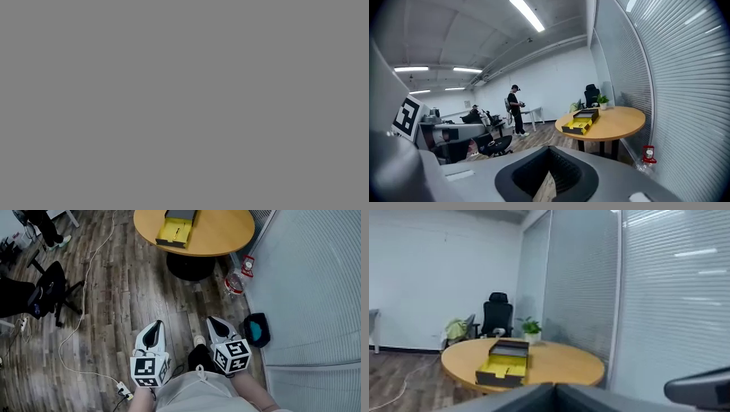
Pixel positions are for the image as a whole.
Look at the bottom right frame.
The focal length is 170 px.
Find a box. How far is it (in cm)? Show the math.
Location: (501, 362)
Edges: (486, 361), (528, 366)
Size in pixels = √((528 − 486)² + (366 − 361)²) = 42 px
Physical size ≈ 21.6 cm
Distance = focal length × physical size / size in pixels = 170 × 21.6 / 42 = 87.4 cm
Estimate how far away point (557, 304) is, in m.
1.80
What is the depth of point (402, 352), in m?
2.29
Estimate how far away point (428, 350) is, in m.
2.52
